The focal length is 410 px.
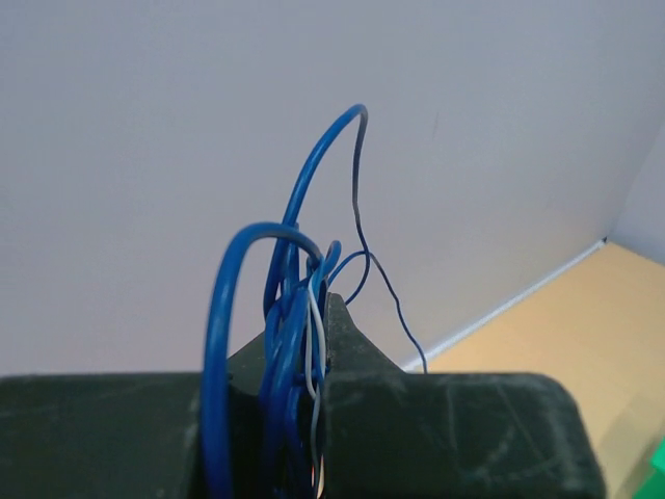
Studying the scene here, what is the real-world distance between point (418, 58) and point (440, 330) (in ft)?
1.158

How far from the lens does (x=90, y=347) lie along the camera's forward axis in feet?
0.817

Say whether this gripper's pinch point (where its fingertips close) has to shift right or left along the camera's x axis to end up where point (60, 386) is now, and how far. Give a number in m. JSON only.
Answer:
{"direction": "left", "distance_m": 0.017}

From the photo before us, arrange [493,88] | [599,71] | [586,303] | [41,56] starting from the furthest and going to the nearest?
[586,303] → [599,71] → [493,88] → [41,56]

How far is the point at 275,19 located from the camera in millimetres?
215

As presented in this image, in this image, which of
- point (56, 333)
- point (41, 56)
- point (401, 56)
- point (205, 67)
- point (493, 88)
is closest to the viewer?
point (41, 56)

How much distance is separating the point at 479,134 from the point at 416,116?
9.4 cm

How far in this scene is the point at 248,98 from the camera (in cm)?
22.9

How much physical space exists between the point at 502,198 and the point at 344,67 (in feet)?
0.928

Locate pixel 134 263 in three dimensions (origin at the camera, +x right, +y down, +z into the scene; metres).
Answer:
(-0.118, 0.005, 0.237)

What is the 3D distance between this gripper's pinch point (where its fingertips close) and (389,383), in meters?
0.116

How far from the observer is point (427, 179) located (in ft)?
1.201

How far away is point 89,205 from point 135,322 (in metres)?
0.087

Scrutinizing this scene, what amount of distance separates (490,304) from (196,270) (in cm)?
45.6

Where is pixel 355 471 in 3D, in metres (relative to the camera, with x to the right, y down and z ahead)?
(0.002, 0.016, 0.030)

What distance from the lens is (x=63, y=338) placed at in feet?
0.772

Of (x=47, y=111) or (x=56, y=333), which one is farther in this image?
(x=56, y=333)

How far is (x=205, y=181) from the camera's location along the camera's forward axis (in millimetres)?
238

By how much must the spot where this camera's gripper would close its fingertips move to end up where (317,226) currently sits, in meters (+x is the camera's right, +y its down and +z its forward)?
(-0.008, -0.039, 0.164)

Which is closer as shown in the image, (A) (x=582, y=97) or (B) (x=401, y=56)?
(B) (x=401, y=56)

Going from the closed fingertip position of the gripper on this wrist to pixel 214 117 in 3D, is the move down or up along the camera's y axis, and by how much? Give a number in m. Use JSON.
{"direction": "up", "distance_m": 0.092}

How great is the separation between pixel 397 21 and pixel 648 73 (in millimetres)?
460

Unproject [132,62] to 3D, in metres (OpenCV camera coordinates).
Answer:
(-0.094, -0.089, 0.186)

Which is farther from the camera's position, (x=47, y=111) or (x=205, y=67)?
(x=205, y=67)

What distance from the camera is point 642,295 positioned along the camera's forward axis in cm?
63.7

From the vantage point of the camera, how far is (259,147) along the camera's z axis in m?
0.248

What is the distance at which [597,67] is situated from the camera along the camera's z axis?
1.451 feet
